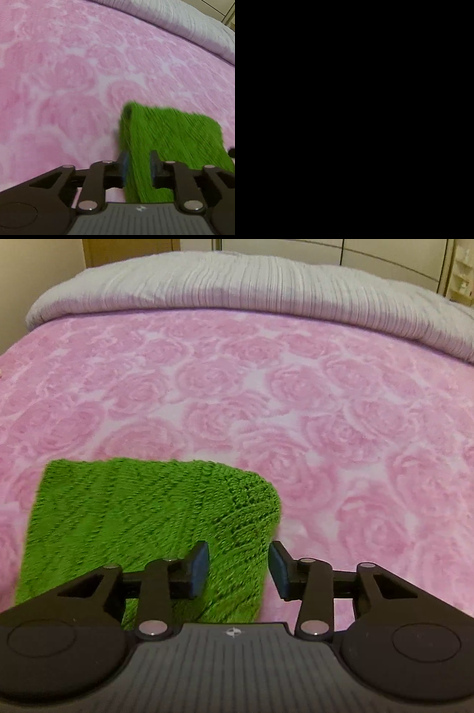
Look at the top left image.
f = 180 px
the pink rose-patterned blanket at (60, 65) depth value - 33.9 centimetres
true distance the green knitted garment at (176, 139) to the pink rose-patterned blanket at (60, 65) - 25.9 centimetres
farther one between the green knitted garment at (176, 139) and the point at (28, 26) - the point at (28, 26)
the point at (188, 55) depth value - 67.6 centimetres
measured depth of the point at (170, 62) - 55.4 centimetres
